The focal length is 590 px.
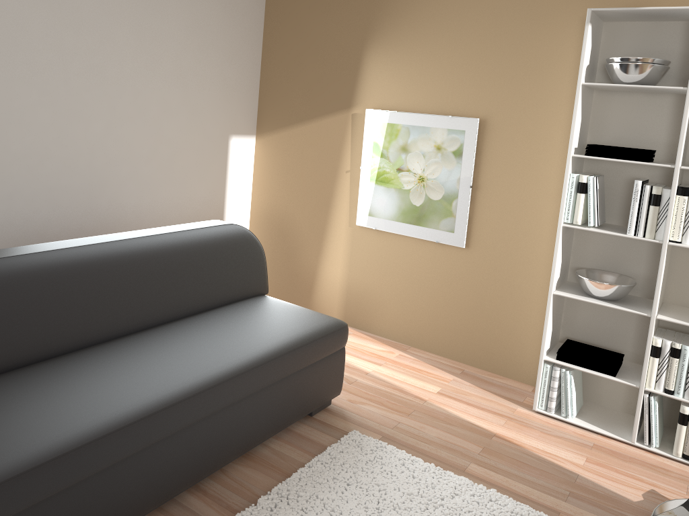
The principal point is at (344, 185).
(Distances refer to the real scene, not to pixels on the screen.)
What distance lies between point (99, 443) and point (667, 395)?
2544 millimetres

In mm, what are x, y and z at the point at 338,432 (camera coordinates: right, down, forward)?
(-27, 1191, 2847)

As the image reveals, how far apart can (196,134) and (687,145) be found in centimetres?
302

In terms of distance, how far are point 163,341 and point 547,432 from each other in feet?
6.45

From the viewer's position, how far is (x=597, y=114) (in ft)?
10.7

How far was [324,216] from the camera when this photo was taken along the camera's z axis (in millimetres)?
4340

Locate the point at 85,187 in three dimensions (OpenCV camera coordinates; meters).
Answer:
(-1.53, 0.01, 3.50)

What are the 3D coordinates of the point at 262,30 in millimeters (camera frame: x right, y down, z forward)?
(-634, -1189, 4555)

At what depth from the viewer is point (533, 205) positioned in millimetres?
3495

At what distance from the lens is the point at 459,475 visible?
259 cm

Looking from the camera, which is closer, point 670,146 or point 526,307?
point 670,146

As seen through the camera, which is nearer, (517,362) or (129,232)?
(129,232)

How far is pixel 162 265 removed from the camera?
282 centimetres

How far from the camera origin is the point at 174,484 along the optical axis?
218 cm

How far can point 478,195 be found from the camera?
12.1 feet

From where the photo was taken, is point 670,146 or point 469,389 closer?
point 670,146

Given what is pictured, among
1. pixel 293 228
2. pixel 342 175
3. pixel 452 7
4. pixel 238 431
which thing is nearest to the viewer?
pixel 238 431

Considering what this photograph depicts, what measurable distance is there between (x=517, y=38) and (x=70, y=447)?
3.01 m

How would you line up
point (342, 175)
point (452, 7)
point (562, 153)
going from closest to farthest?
point (562, 153) → point (452, 7) → point (342, 175)

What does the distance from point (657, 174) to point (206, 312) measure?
2441mm

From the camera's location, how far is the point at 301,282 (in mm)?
4493

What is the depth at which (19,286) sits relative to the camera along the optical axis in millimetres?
2275

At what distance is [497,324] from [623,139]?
1.32 m
